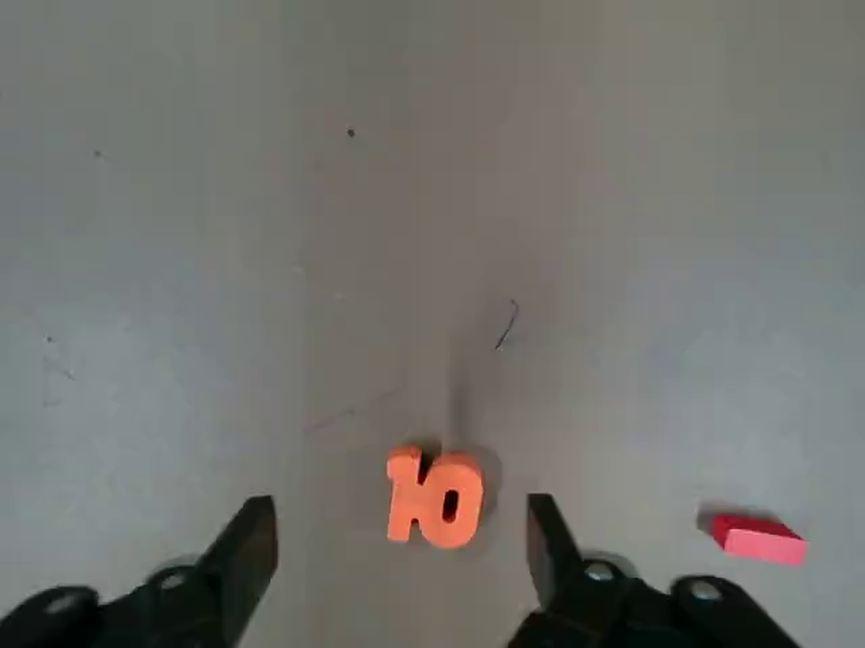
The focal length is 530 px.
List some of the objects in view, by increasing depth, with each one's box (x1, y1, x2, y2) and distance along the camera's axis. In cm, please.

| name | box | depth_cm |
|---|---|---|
| red block | [711, 514, 807, 566] | 20.9 |
| orange letter toy | [387, 447, 484, 549] | 21.8 |

